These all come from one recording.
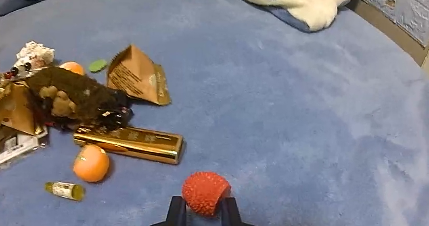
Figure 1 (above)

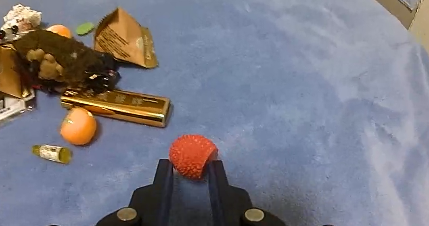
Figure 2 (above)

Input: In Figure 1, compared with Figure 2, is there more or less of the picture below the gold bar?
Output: less
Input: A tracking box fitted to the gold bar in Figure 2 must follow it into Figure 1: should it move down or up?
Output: down
